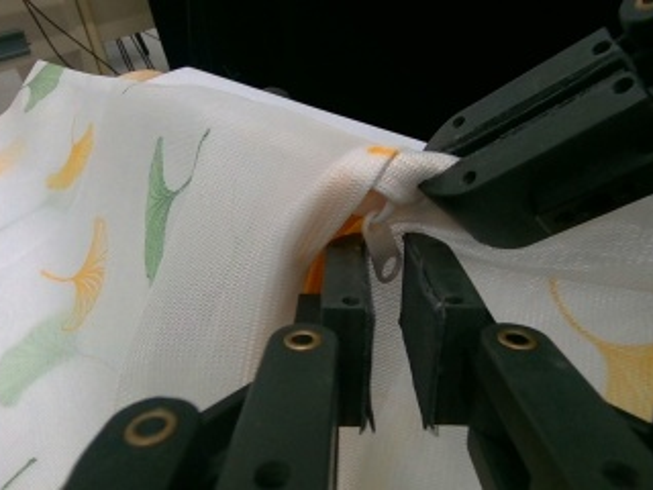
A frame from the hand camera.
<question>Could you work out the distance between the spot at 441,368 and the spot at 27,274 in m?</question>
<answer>0.244m</answer>
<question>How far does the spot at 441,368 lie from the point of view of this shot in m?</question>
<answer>0.066m</answer>
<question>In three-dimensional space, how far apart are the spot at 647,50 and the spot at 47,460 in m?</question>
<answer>0.219m</answer>
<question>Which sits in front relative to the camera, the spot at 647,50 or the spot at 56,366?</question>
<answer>the spot at 647,50</answer>
